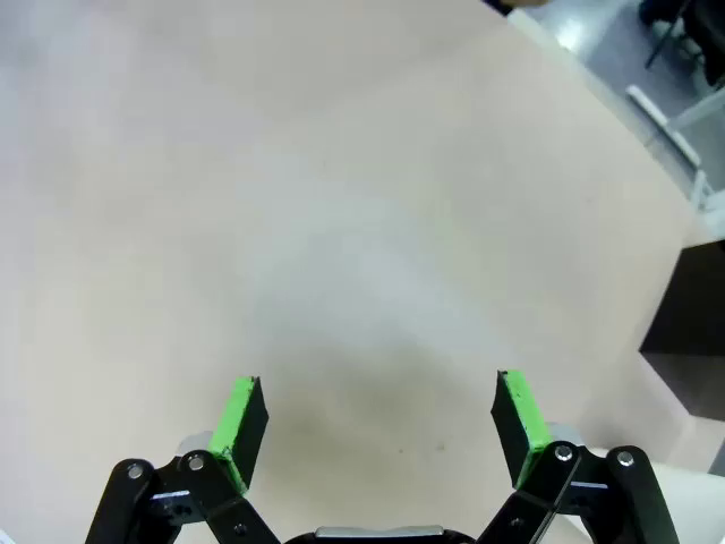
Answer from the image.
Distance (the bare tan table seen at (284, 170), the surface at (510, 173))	16 cm.
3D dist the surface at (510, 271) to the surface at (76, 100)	35 cm.
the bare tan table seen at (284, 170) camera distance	26 cm.
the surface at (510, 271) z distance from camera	27 cm.
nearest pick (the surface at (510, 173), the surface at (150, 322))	The surface at (150, 322).
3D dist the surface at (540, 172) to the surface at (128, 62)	32 cm.
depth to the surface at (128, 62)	25 cm.
